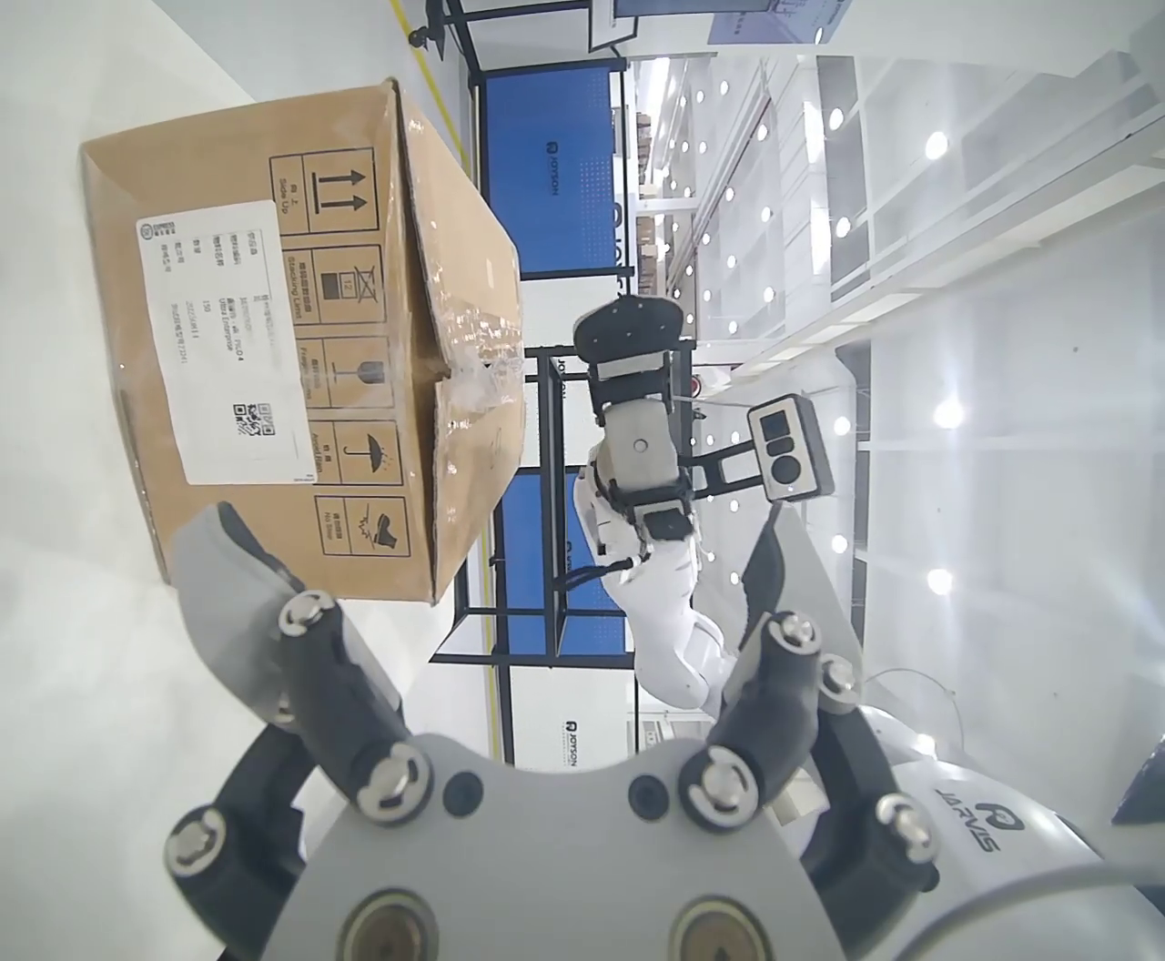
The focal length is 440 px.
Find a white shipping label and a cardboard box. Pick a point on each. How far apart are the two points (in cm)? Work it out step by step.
White shipping label: pixel (223, 350), depth ≈ 19.8 cm
Cardboard box: pixel (274, 365), depth ≈ 19.8 cm
Offset in the image plane ≈ 2.6 cm
Depth offset = 19.8 - 19.8 = 0.0 cm
Total distance = √(offset in the image plane² + depth offset²) = √(2.6² + 0.0²) = 2.6 cm
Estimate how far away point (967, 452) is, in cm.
368.8
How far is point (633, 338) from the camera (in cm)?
23.9
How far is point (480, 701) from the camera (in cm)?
296.4
